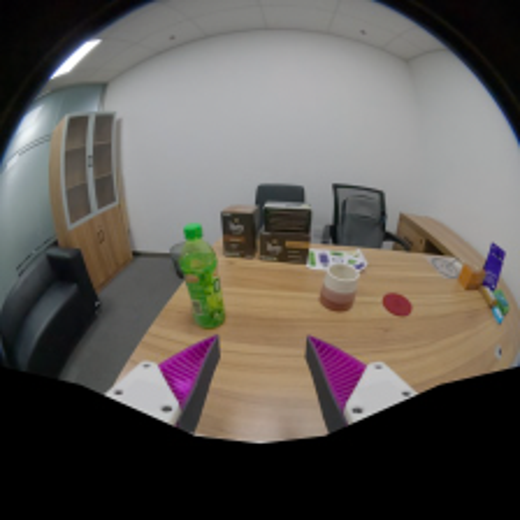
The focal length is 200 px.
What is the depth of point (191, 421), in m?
0.063
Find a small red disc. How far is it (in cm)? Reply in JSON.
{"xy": [398, 302], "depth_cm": 42.0}
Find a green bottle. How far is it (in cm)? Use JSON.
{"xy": [203, 275], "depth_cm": 32.1}
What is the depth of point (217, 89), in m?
1.316
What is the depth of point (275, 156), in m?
1.589
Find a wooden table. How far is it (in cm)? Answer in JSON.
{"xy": [279, 349], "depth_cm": 33.5}
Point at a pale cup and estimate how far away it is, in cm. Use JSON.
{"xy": [342, 284], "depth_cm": 38.1}
